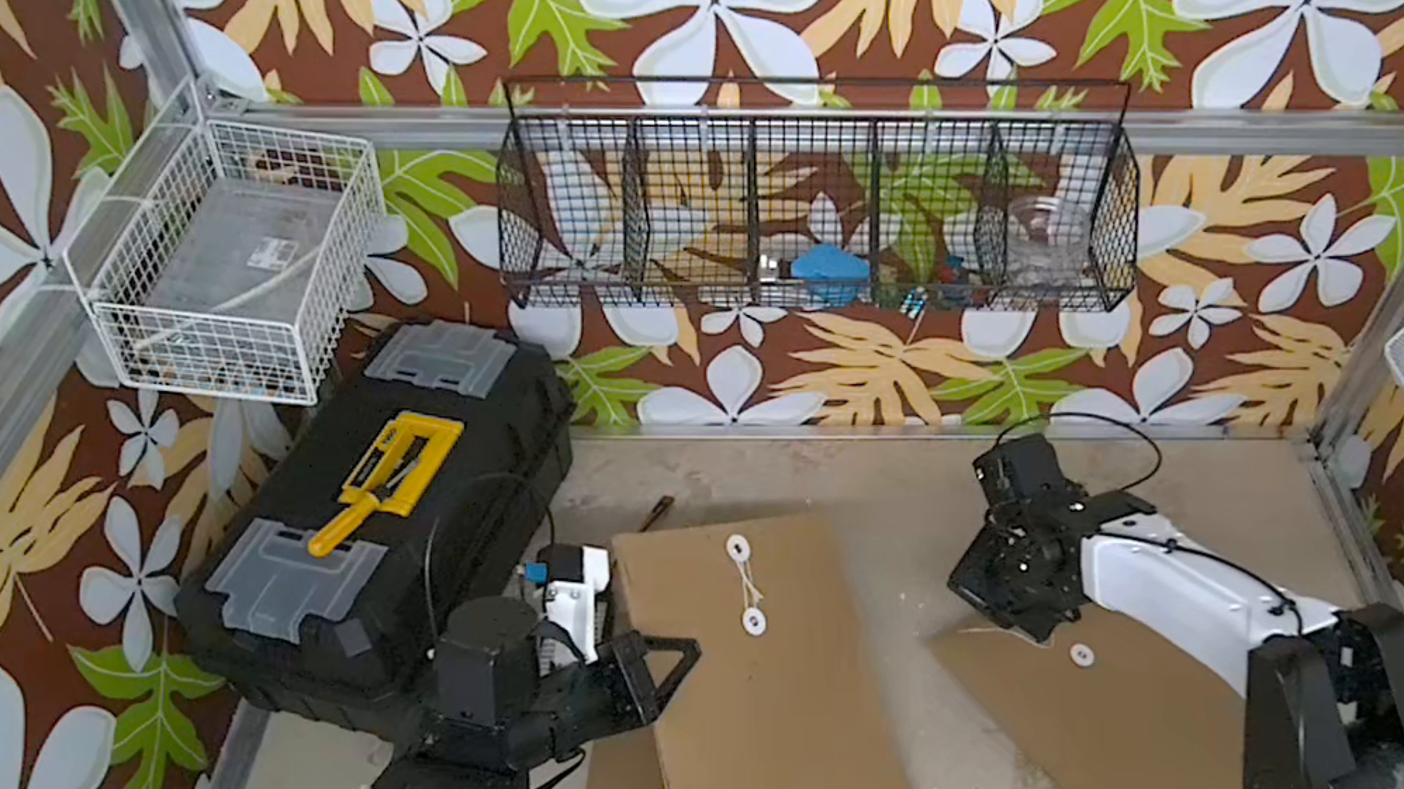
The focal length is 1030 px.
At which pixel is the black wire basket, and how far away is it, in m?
(695, 227), 1.010 m
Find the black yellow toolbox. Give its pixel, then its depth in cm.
(313, 601), 85.7 cm
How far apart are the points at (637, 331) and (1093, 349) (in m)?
0.52
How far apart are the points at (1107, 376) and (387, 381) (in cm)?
79.9
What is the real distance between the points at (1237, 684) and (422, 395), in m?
0.79
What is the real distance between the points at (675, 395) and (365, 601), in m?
0.49
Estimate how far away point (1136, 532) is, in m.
0.71
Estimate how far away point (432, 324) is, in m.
1.08
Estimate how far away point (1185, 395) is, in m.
1.23
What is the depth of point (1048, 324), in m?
1.15
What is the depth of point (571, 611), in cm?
76.8
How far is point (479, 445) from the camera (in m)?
1.00
